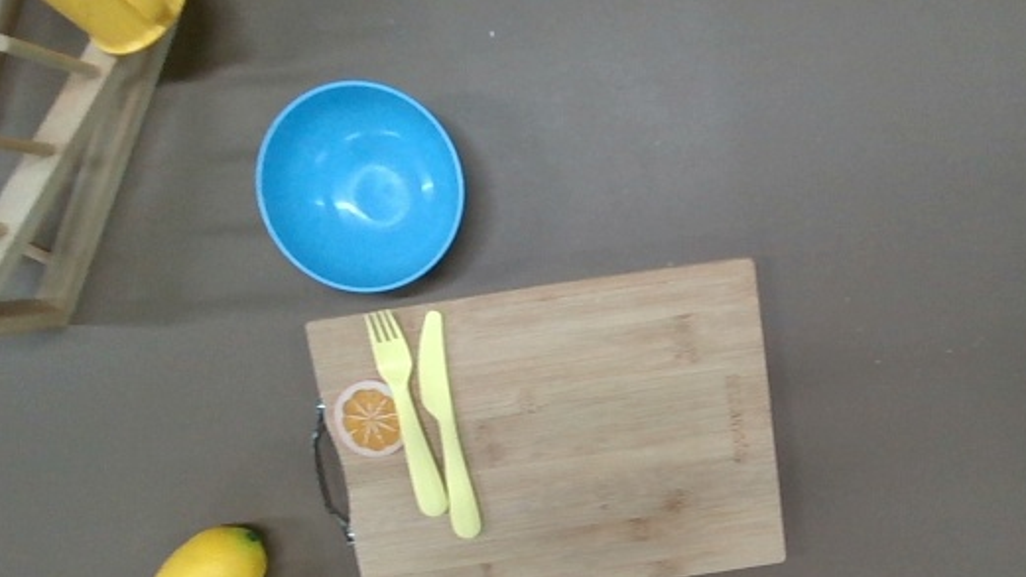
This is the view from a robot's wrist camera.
Claim one: the blue bowl at column 359, row 170 is longer than the orange at column 367, row 424. Claim two: the blue bowl at column 359, row 170 is shorter than the orange at column 367, row 424. Which one can be rejected, claim one or claim two?
Answer: claim two
For a close-range photo scan at the same distance, which of the orange at column 367, row 424 or the blue bowl at column 359, row 170 would take more shots to cover completely?
Answer: the blue bowl
